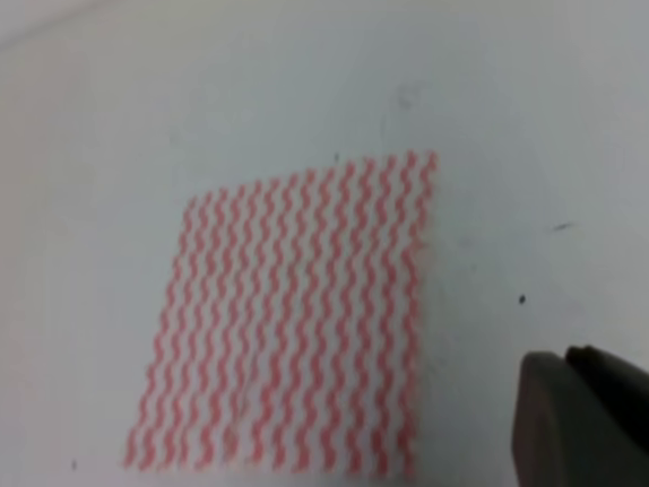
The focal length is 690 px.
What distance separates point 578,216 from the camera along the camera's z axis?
1.180 feet

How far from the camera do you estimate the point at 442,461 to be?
32.5cm

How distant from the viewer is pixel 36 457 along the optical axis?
17.80 inches

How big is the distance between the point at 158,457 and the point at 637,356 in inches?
10.43

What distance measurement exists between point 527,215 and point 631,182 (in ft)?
0.17

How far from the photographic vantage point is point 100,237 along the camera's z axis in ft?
1.80

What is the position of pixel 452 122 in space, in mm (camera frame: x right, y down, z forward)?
(80, -75, 434)

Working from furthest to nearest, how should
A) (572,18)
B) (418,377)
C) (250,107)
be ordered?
1. (250,107)
2. (572,18)
3. (418,377)

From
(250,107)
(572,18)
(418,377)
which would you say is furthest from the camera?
(250,107)

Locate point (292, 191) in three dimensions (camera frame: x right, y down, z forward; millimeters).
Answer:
(-22, -36, 469)

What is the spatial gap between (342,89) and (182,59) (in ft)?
0.65

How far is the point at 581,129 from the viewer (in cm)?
38.7

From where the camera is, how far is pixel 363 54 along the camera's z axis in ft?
1.67

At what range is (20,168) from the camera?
2.198ft

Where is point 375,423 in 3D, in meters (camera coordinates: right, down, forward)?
(0.026, 0.092, 0.350)

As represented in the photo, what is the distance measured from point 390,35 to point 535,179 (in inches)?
7.13

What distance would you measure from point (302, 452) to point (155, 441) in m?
0.10

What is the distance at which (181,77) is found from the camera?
61.4 centimetres

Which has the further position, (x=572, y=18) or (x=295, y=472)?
(x=572, y=18)

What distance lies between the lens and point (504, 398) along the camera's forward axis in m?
0.33

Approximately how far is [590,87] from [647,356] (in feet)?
0.54

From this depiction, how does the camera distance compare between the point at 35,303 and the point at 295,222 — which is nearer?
the point at 295,222

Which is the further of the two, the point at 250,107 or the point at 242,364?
the point at 250,107
